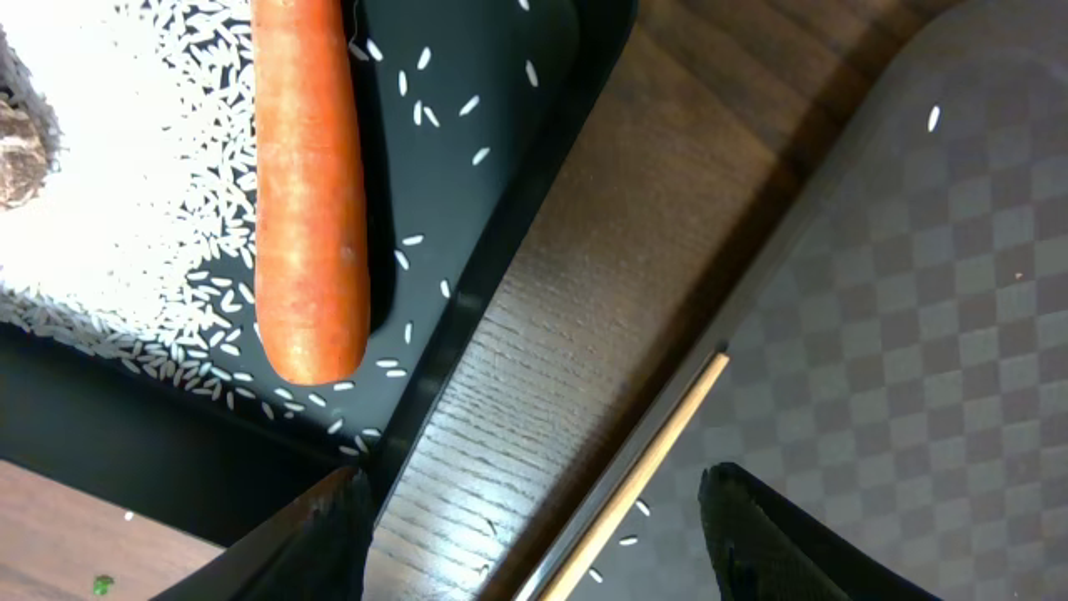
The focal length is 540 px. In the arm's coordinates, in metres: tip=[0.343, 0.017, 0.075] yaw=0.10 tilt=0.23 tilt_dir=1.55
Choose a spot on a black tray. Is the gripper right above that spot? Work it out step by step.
Black tray: at (202, 464)
Going straight down, the gripper lands at: (527, 346)
Gap right in the image ≈ -0.099 m
Gap up in the image ≈ -0.031 m
Image right, in the arm's axes = (cos(yaw), sin(yaw)) = (cos(0.10), sin(0.10)) = (0.995, 0.100)
Image up, in the arm's axes = (-sin(yaw), cos(yaw)) = (-0.100, 0.995)
Move = gap right × image right + gap up × image up = -0.099 × (0.995, 0.100) + (-0.031) × (-0.100, 0.995) = (-0.095, -0.041) m
Goal = tip + move = (0.343, 0.017) + (-0.095, -0.041) = (0.248, -0.024) m
Distance to move = √((-0.095)² + (-0.041)²) = 0.103 m
Lined up (within 0.02 m)? 0.103 ≥ 0.02, so no
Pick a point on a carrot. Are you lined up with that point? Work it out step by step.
Carrot: at (312, 306)
Going straight down, the gripper lands at: (527, 346)
Gap right in the image ≈ -0.057 m
Gap up in the image ≈ 0.021 m
Image right, in the arm's axes = (cos(yaw), sin(yaw)) = (cos(0.10), sin(0.10)) = (0.995, 0.100)
Image up, in the arm's axes = (-sin(yaw), cos(yaw)) = (-0.100, 0.995)
Move = gap right × image right + gap up × image up = -0.057 × (0.995, 0.100) + 0.021 × (-0.100, 0.995) = (-0.059, 0.015) m
Goal = tip + move = (0.343, 0.017) + (-0.059, 0.015) = (0.284, 0.032) m
Distance to move = √((-0.059)² + 0.015²) = 0.061 m
Lined up (within 0.02 m)? 0.061 ≥ 0.02, so no
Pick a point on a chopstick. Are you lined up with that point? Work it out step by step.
Chopstick: at (613, 511)
Going straight down, the gripper lands at: (527, 346)
Gap right in the image ≈ 0.030 m
Gap up in the image ≈ -0.059 m
Image right, in the arm's axes = (cos(yaw), sin(yaw)) = (cos(0.10), sin(0.10)) = (0.995, 0.100)
Image up, in the arm's axes = (-sin(yaw), cos(yaw)) = (-0.100, 0.995)
Move = gap right × image right + gap up × image up = 0.030 × (0.995, 0.100) + (-0.059) × (-0.100, 0.995) = (0.036, -0.056) m
Goal = tip + move = (0.343, 0.017) + (0.036, -0.056) = (0.379, -0.039) m
Distance to move = √(0.036² + (-0.056)²) = 0.067 m
Lined up (within 0.02 m)? 0.067 ≥ 0.02, so no
